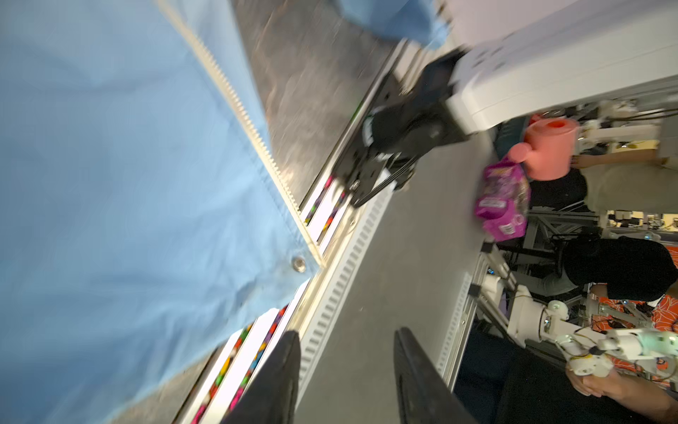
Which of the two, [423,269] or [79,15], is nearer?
[79,15]

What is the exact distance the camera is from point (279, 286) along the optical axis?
25.9cm

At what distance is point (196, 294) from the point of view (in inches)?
8.54

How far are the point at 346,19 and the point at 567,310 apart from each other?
871mm

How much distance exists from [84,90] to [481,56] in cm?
29.2

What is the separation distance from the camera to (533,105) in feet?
0.565

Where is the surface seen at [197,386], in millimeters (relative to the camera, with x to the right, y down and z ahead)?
(-142, 162, 232)

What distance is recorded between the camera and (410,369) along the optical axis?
80 mm

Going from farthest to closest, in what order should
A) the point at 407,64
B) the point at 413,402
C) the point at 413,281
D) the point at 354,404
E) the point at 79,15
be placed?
the point at 413,281, the point at 407,64, the point at 354,404, the point at 79,15, the point at 413,402

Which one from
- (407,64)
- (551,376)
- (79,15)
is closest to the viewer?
(79,15)

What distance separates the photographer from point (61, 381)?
169 millimetres

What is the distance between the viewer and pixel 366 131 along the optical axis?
324mm

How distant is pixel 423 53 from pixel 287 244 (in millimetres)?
386

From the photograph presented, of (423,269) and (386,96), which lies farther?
(423,269)

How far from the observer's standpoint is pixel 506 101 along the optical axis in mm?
178

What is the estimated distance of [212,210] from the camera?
0.214 meters

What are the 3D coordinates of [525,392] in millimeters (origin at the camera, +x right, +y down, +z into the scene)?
(483, 455, 630)

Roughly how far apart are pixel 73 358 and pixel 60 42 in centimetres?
20.3

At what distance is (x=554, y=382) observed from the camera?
0.619 m

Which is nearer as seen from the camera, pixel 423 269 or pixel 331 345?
pixel 331 345

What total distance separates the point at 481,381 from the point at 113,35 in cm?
96.4

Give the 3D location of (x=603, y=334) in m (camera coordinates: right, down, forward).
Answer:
(0.570, 0.256, 0.520)

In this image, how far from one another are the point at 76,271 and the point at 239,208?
0.115 metres
